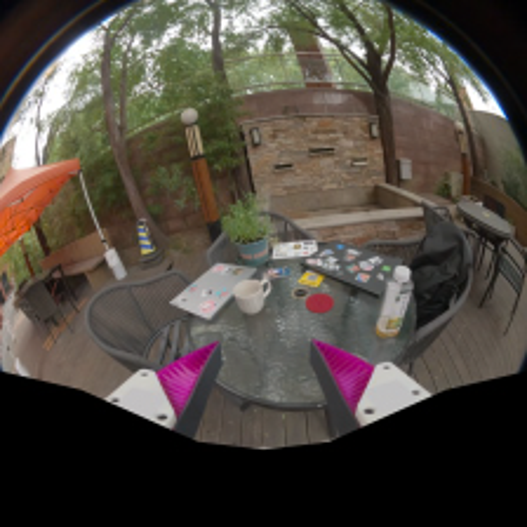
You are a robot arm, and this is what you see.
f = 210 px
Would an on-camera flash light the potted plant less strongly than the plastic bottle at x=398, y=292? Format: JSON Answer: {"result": "yes"}
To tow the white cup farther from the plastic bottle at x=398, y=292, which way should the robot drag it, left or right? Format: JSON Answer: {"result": "left"}
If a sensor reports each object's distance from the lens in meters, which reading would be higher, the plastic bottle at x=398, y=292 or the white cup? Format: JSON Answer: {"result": "the white cup"}
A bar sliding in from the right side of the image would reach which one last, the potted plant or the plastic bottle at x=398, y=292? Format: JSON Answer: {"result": "the potted plant"}
